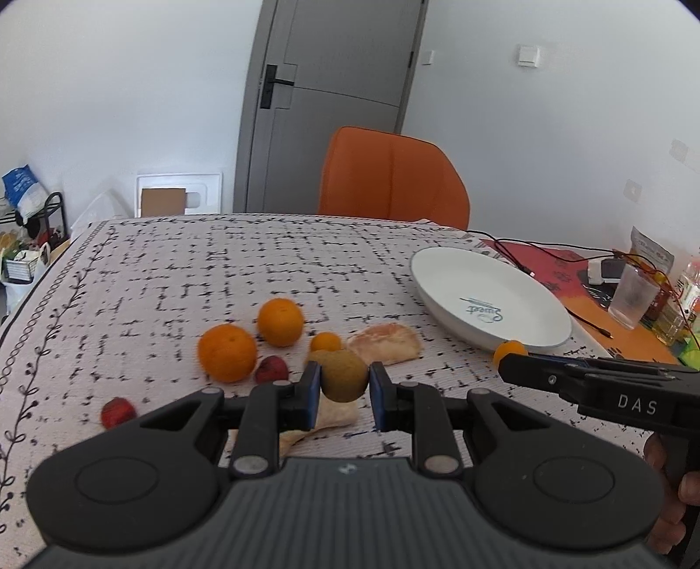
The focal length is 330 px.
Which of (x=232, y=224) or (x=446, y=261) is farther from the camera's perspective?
(x=232, y=224)

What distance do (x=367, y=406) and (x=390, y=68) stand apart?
182.8 cm

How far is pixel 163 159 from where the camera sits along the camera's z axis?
4.436 ft

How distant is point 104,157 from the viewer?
1209mm

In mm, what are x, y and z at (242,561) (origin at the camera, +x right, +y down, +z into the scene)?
(-15, 40, 34)

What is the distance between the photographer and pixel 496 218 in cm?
114.4

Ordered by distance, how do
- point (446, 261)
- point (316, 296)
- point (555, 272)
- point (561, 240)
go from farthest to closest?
1. point (561, 240)
2. point (555, 272)
3. point (446, 261)
4. point (316, 296)

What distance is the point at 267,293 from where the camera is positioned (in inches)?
12.21

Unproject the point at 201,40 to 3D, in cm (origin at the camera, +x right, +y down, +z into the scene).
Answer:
(-69.6, -120.7, 109.4)

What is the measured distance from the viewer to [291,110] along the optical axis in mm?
1452

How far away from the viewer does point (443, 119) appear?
1356mm

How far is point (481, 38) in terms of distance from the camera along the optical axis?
40.10 inches

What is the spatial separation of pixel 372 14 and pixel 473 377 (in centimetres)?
184.8

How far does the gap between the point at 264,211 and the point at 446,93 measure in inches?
44.56

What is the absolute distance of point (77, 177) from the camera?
1.185m

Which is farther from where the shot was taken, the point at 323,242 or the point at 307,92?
the point at 307,92

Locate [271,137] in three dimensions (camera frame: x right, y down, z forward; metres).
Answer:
(-0.386, -0.783, 1.493)

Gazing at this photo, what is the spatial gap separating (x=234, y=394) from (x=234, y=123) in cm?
157.1

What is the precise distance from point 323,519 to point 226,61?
1.732 metres

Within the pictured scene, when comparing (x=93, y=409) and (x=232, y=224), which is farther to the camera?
(x=232, y=224)

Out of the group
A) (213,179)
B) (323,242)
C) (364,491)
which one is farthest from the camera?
(213,179)

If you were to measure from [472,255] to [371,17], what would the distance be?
1.647m

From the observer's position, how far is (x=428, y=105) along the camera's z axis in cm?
145.4
